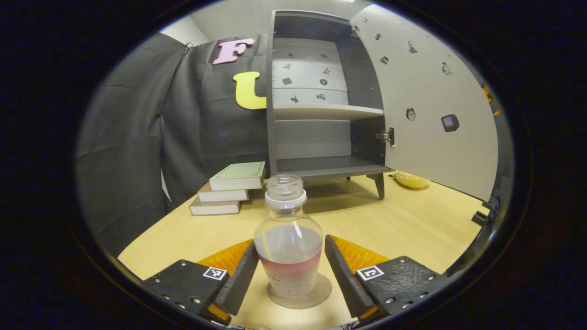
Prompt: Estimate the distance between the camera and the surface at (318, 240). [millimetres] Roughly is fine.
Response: In this image, the depth of the surface at (318, 240) is roughly 114 mm.

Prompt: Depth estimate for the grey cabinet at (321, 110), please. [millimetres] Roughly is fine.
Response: The grey cabinet at (321, 110) has a depth from the camera of 390 mm.

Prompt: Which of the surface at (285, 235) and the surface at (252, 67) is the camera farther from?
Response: Ranking the surface at (285, 235) and the surface at (252, 67) by depth, the farther comes out as the surface at (252, 67).

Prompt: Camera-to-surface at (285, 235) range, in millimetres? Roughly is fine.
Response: Measured from the camera, the surface at (285, 235) is 108 mm away.

